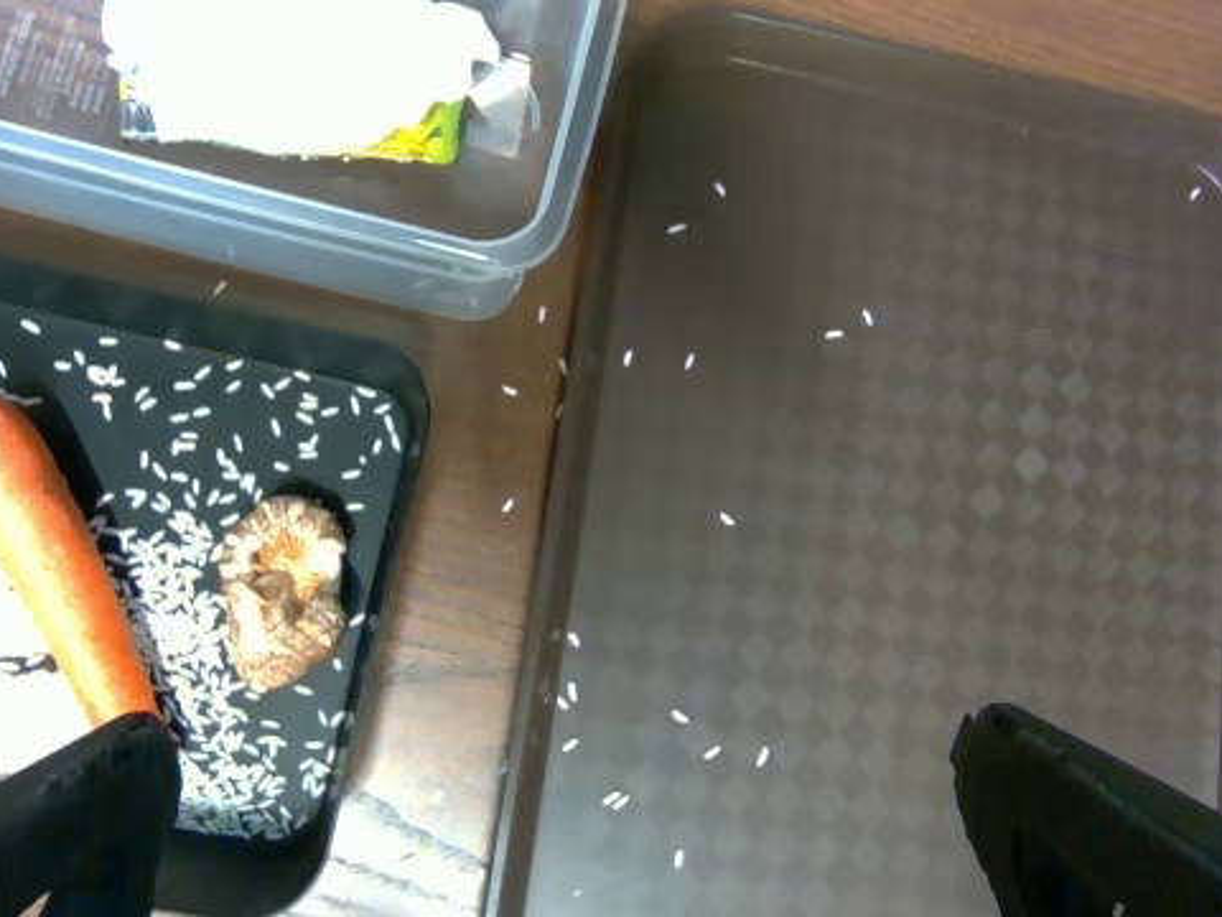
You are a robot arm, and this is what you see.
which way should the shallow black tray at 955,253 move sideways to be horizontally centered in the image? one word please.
Left.

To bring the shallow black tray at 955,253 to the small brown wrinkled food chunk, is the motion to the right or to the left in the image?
Left.

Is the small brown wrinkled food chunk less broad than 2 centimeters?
No.

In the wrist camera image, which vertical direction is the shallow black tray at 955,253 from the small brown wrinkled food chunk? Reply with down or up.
Up.

